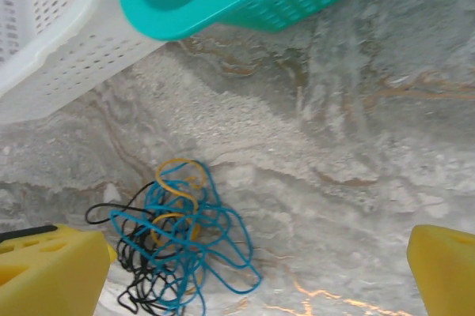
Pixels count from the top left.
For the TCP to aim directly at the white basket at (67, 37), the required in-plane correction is 9.7 centimeters left and 4.6 centimeters up.
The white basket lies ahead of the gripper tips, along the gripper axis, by 9.3 centimeters.
